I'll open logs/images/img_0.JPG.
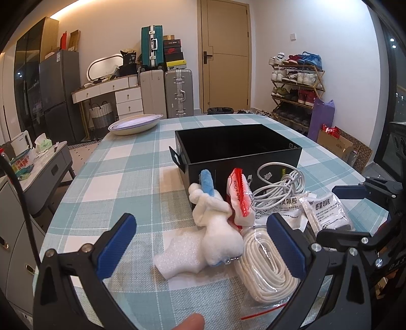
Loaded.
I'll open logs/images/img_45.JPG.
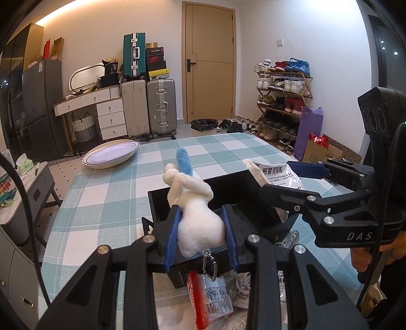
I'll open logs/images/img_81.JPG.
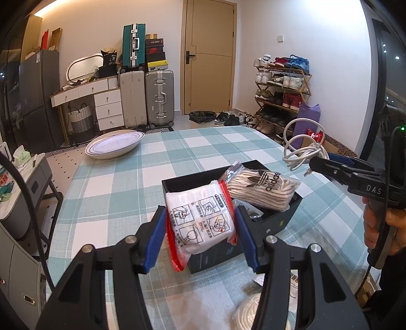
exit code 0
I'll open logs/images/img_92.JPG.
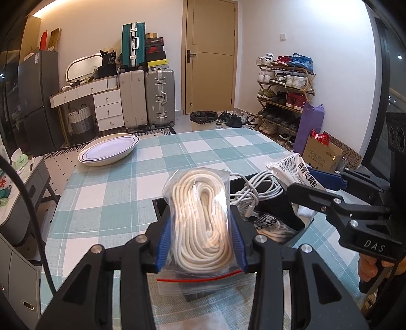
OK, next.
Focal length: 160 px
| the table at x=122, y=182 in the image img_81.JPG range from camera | 323 millimetres |
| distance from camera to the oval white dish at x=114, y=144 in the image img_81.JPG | 466 millimetres |
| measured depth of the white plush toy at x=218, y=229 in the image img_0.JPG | 131 millimetres |
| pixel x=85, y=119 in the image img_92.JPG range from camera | 1465 millimetres |
